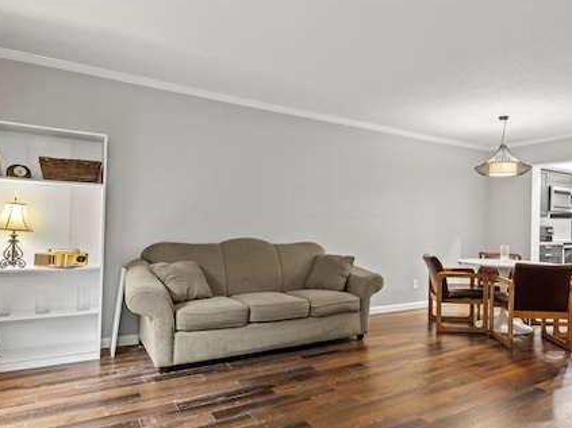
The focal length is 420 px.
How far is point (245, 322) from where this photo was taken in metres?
3.55

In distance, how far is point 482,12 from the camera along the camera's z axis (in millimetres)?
2545

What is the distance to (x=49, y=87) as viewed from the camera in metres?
3.91

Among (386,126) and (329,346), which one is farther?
(386,126)

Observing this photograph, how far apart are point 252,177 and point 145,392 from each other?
243 cm

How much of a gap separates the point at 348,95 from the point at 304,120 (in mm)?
819

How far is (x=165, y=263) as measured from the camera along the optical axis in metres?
3.76

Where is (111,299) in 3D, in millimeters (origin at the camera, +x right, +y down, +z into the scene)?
(-1568, 785, 4086)

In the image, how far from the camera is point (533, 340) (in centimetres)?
403

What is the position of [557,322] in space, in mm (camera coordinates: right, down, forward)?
(2875, 1145, 4142)

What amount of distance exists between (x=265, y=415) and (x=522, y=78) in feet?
11.2

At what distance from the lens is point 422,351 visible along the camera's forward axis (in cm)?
370

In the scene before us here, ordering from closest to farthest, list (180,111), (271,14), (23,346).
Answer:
1. (271,14)
2. (23,346)
3. (180,111)

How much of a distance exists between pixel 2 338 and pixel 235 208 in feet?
7.29

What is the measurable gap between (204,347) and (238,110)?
2.50 meters

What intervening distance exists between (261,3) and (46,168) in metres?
2.15

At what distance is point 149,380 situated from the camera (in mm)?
3178

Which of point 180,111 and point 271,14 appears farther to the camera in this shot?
point 180,111

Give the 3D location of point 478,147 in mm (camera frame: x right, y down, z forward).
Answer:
(3004, -1035, 6355)

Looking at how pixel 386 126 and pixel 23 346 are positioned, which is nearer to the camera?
pixel 23 346

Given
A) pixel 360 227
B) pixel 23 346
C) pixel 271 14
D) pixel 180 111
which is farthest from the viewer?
pixel 360 227

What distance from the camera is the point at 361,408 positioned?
2.56 meters

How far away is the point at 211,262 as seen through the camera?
4.17 metres
